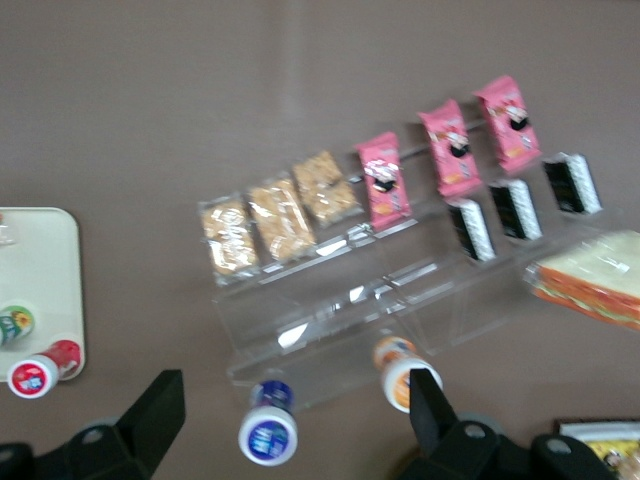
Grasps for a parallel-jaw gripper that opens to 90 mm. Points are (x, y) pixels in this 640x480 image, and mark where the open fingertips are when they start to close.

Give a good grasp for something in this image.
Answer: [[546, 206], [592, 173]]

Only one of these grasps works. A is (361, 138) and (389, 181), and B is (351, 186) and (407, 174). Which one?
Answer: B

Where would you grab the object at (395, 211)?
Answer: [[350, 186], [409, 176]]

